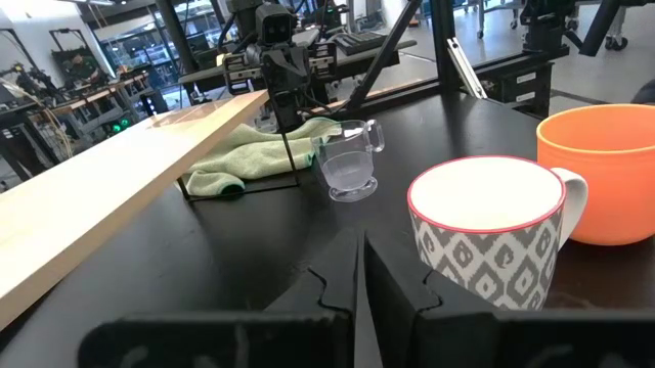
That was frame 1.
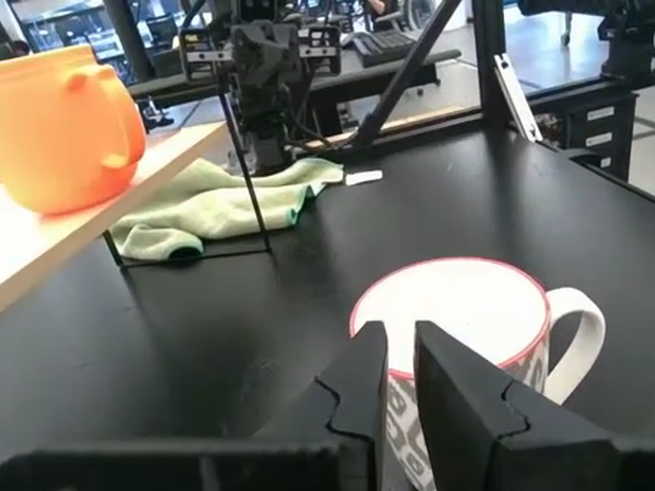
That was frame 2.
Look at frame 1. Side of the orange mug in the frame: right.
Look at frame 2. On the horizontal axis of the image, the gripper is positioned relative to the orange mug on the right.
